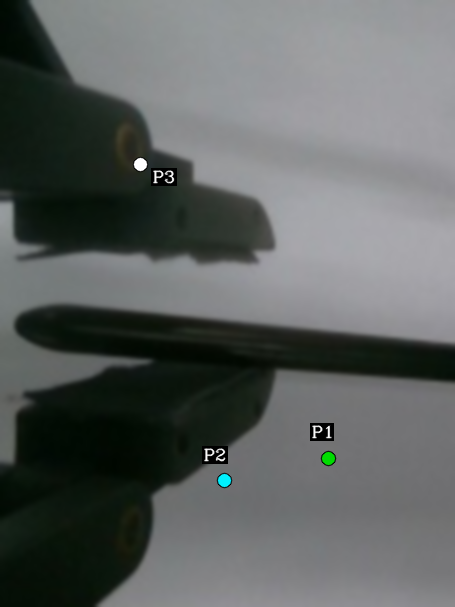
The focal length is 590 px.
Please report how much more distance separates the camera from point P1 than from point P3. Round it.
11 cm
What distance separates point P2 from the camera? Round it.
18 cm
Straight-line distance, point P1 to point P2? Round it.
3 cm
